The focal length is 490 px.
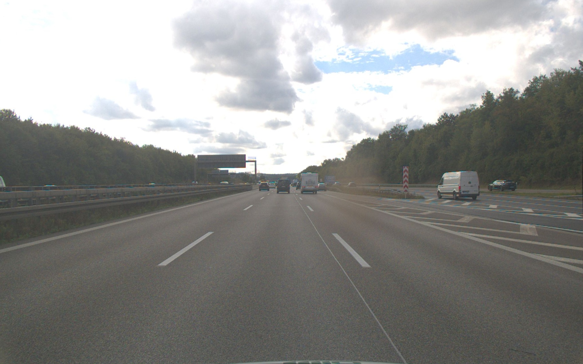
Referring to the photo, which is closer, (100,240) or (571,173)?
(100,240)

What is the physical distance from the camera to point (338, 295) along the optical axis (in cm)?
668

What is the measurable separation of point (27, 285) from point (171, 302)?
2501mm

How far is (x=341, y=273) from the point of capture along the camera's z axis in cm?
810

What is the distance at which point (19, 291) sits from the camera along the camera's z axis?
687 centimetres

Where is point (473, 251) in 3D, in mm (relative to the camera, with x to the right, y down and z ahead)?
(4035, 1567, 11137)

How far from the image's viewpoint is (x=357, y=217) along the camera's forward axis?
20955 millimetres

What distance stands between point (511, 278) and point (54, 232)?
41.2 ft

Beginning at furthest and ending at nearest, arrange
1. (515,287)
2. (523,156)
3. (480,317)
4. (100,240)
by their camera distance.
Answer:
1. (523,156)
2. (100,240)
3. (515,287)
4. (480,317)

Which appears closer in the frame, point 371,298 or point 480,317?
point 480,317

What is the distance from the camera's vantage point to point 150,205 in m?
27.3

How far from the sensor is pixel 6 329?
5126mm

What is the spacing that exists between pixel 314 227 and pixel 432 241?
474 cm

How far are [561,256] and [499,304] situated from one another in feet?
17.2

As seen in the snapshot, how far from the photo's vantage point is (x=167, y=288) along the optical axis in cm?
705

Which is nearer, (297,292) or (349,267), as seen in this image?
(297,292)

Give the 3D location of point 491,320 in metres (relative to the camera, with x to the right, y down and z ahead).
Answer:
(2.19, 1.51, 5.49)

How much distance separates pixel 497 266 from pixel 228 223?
10.5 metres

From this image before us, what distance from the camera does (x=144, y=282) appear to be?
7449mm

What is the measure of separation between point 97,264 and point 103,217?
11.9 metres

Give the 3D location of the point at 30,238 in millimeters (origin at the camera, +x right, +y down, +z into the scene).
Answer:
(-7194, 1528, 13282)

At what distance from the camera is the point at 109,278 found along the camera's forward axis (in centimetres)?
768

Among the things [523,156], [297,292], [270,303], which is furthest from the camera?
[523,156]
